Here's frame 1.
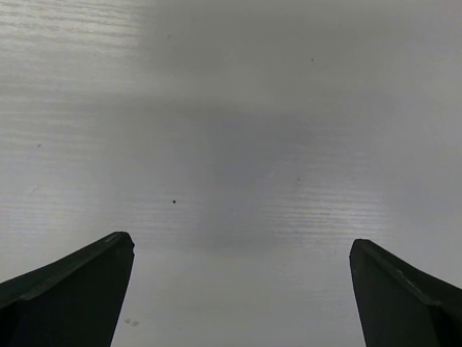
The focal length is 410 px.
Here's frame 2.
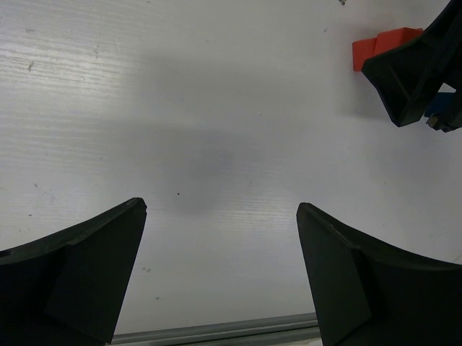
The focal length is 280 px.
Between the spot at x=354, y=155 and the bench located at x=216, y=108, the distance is 0.18m.
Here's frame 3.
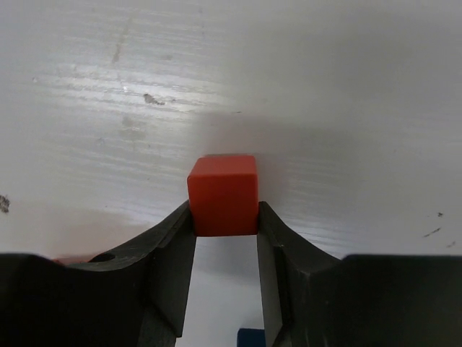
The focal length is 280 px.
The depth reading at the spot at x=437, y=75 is 0.14m.
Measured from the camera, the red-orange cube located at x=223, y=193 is 0.13m away.
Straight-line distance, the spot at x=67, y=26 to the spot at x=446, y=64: 0.18m.
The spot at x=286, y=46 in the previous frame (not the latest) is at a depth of 0.27m.
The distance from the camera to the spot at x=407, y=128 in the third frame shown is 0.14m.
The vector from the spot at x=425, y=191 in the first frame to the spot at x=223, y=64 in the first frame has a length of 0.16m.
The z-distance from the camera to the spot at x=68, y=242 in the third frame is 0.17m.
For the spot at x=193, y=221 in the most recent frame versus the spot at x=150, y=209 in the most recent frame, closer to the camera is the spot at x=193, y=221 in the most recent frame.
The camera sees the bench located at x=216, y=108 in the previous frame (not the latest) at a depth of 0.27m.
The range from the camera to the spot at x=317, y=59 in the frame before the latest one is 0.28m.
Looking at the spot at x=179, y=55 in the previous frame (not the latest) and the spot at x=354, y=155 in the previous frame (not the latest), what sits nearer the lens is the spot at x=179, y=55 in the previous frame (not the latest).
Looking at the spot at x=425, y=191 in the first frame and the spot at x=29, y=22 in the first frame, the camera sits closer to the spot at x=29, y=22 in the first frame.
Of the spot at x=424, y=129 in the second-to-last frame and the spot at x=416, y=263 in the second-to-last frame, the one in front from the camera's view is the spot at x=416, y=263 in the second-to-last frame.
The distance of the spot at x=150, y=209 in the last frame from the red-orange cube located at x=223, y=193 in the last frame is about 0.06m.
